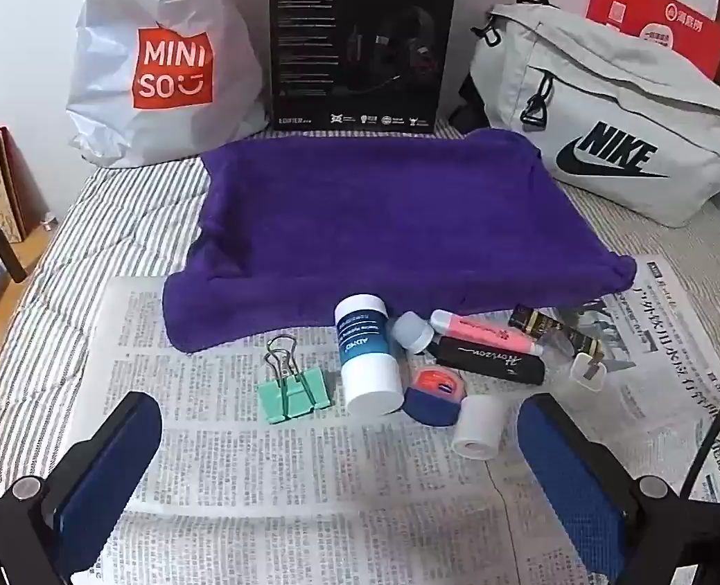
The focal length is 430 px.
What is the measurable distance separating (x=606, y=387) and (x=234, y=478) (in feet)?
0.893

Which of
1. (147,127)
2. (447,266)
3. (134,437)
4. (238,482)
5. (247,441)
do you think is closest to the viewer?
(134,437)

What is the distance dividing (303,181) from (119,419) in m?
0.367

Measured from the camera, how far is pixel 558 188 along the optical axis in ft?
1.311

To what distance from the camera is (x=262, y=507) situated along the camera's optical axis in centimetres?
21.4

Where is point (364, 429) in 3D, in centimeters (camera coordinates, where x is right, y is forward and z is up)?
(0.3, 25.7, -8.6)

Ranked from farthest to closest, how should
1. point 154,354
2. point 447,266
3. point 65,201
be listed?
point 65,201 → point 447,266 → point 154,354

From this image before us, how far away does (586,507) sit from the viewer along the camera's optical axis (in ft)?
0.234

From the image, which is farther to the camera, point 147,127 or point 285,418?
point 147,127

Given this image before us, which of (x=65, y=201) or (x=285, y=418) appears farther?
(x=65, y=201)

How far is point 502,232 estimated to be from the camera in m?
0.391

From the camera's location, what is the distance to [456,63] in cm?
53.4

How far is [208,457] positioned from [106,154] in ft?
1.258

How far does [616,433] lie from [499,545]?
0.123 meters

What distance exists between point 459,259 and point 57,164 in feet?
2.215

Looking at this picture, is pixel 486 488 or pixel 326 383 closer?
pixel 486 488

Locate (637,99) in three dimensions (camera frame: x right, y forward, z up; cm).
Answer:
(32.7, 38.0, 21.9)

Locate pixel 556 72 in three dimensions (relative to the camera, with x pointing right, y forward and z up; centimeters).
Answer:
(22.6, 40.0, 24.7)

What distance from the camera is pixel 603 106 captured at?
15.53 inches

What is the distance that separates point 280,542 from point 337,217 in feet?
0.919

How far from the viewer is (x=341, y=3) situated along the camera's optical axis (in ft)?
1.276

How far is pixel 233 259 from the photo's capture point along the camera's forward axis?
31.5cm

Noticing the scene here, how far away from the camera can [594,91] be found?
1.288 ft
